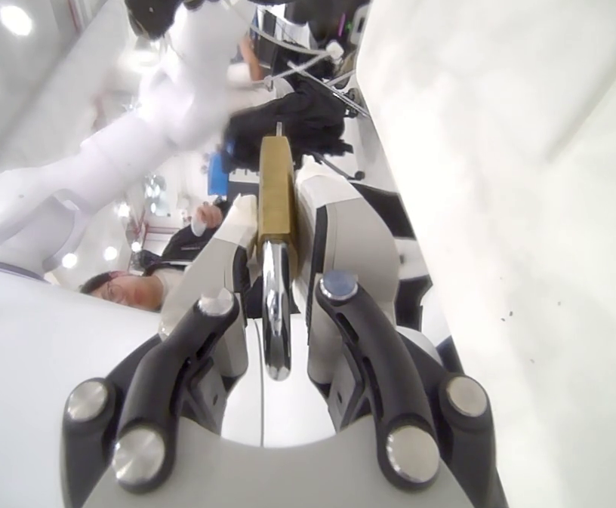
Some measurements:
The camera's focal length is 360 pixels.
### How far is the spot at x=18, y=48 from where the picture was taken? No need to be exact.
about 336 cm

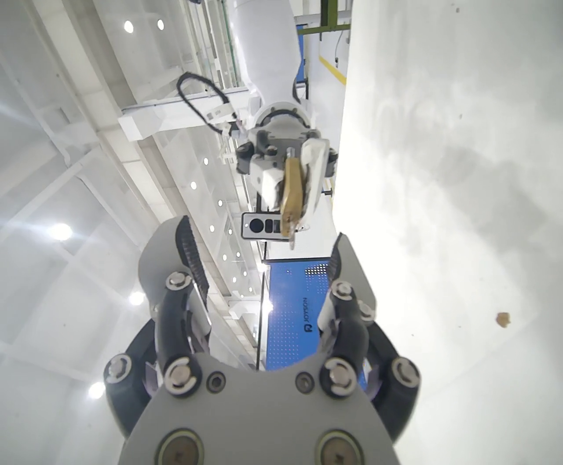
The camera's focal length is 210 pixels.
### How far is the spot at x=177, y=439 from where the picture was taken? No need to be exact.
about 5 cm

